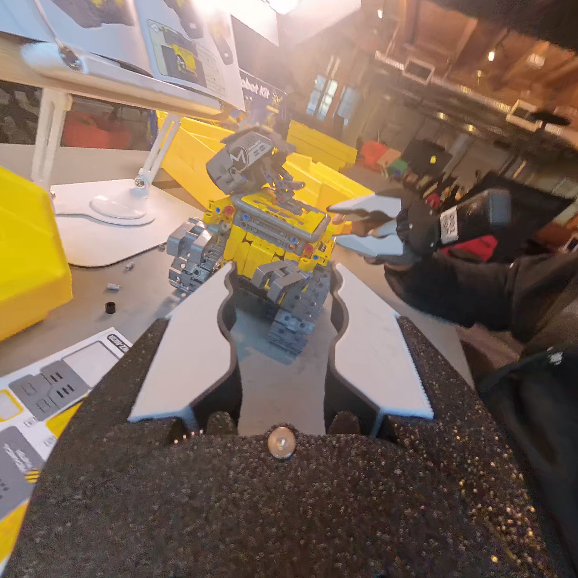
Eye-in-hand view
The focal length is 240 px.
The table at (x=134, y=300): less than 20 inches from camera? (Y/N) Y
Check whether the distance from the camera to pixel (x=184, y=134) exceeds 10 inches. (Y/N) Y
What depth does the camera see pixel (x=377, y=257) at (inches)? Just the number. 11.5
For this photo, is pixel (x=32, y=48) or pixel (x=479, y=189) closer to the camera? pixel (x=32, y=48)
Work out whether pixel (x=286, y=8) or pixel (x=202, y=414) is the more distant one. pixel (x=286, y=8)
What's the z-distance of pixel (x=464, y=272) from the camera (inches)? Just the number. 16.9
